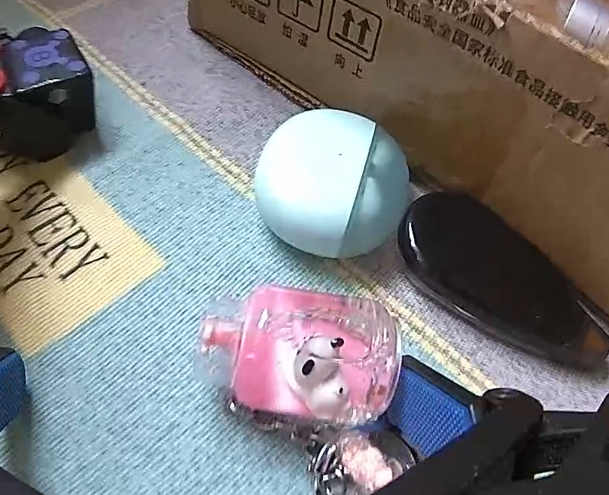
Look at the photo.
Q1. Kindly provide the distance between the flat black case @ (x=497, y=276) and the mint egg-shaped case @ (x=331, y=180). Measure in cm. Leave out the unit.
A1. 6.3

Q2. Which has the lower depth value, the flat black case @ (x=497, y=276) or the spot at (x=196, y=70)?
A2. flat black case @ (x=497, y=276)

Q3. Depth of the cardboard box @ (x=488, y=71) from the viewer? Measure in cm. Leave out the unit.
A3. 16.2

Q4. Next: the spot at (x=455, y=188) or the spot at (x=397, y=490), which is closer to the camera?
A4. spot at (x=397, y=490)

